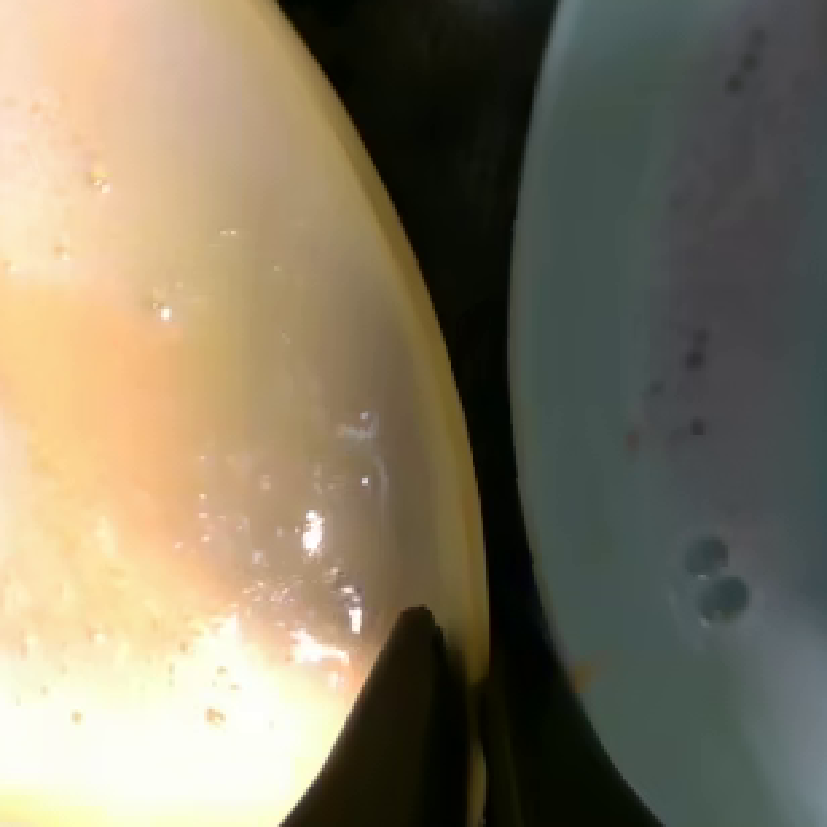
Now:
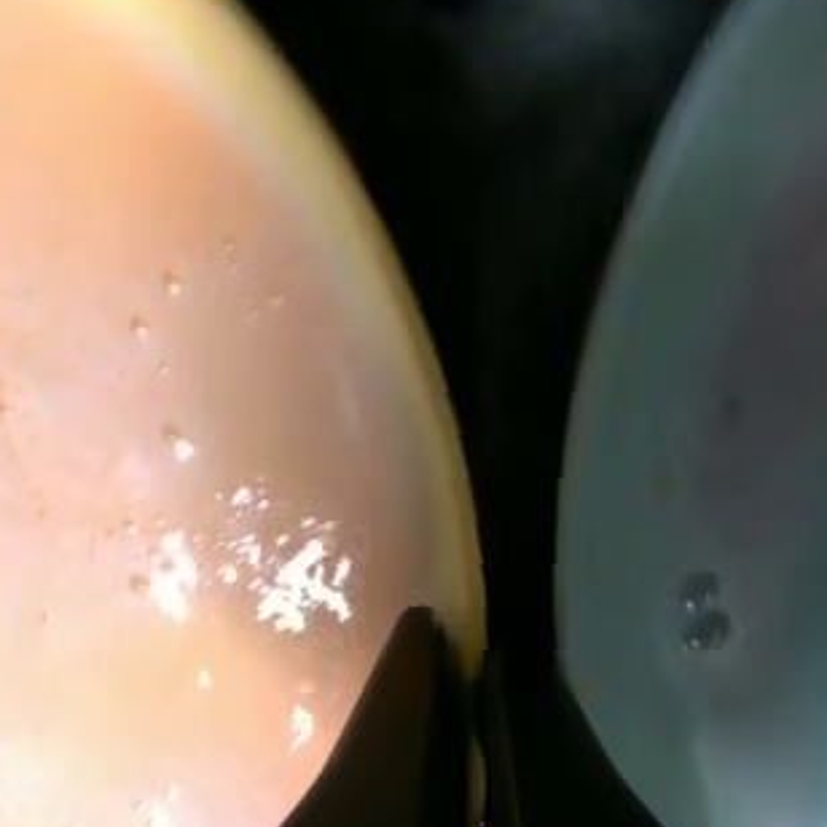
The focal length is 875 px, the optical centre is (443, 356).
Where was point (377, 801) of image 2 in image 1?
on the gripper
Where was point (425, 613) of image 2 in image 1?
on the gripper
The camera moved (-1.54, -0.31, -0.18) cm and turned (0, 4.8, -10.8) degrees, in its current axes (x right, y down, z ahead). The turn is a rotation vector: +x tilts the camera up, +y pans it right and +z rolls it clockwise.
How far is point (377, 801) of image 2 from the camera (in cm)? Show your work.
Match in image 1: it moves with the camera, so can't triangulate
Depth: about 5.8 cm
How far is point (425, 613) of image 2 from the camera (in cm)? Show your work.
Match in image 1: it moves with the camera, so can't triangulate
Depth: about 8.9 cm
